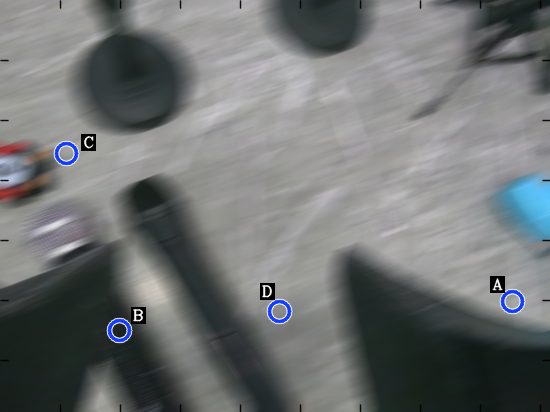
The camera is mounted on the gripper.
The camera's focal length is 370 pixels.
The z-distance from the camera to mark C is 345 mm.
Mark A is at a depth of 394 mm.
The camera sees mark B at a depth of 286 mm.
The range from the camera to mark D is 346 mm.
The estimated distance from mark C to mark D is 255 mm.
